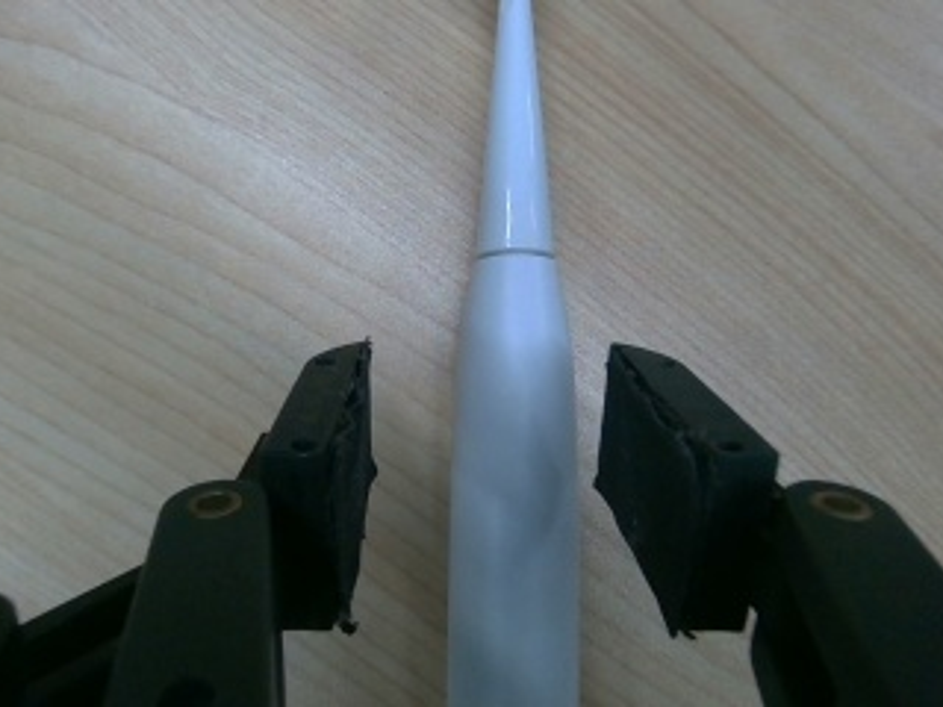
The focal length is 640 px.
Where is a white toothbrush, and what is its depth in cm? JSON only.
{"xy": [517, 443], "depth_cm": 9.5}
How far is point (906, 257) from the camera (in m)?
0.140
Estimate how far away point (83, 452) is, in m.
0.136
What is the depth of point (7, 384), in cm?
13.8
